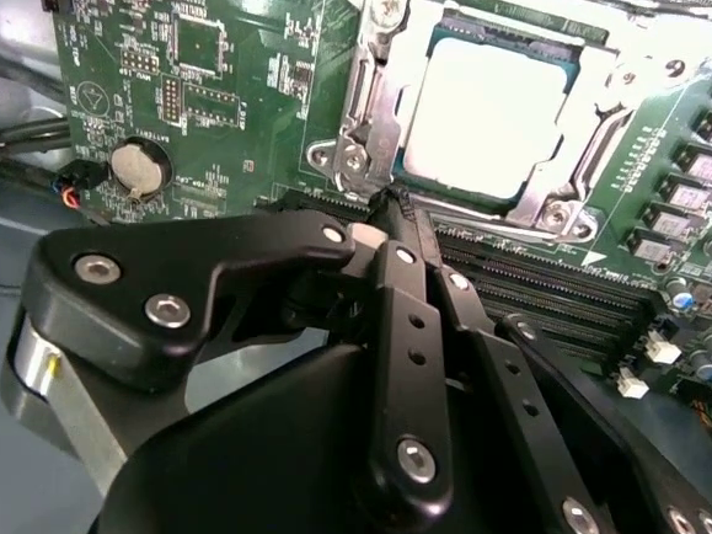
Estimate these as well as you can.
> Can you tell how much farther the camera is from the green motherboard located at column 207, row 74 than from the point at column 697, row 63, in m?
0.030 metres.
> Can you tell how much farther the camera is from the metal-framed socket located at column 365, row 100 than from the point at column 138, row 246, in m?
0.067 metres.
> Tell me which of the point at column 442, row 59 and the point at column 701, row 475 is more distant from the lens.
The point at column 701, row 475.
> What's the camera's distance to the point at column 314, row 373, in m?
0.082 metres.
